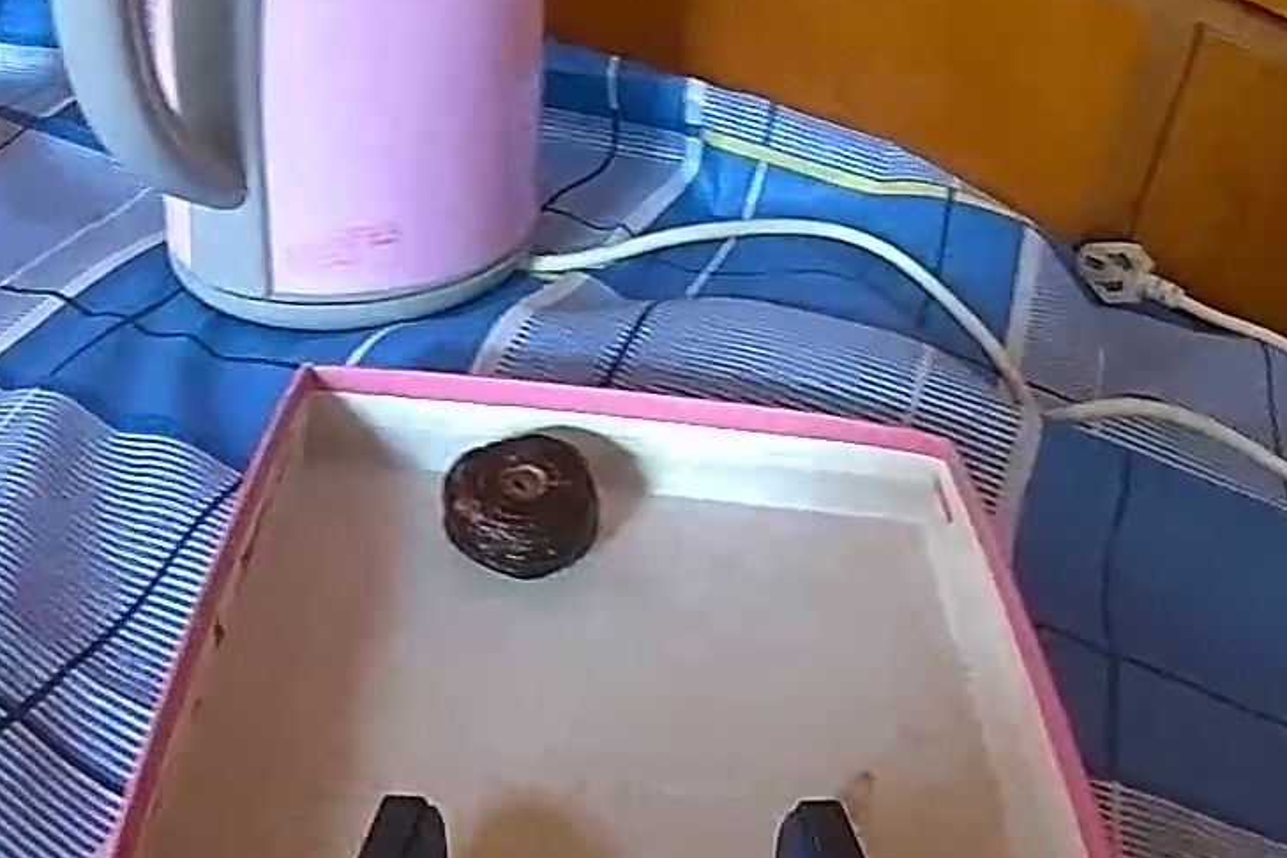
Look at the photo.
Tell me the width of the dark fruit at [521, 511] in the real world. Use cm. 3.9
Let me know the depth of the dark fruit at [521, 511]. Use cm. 26.5
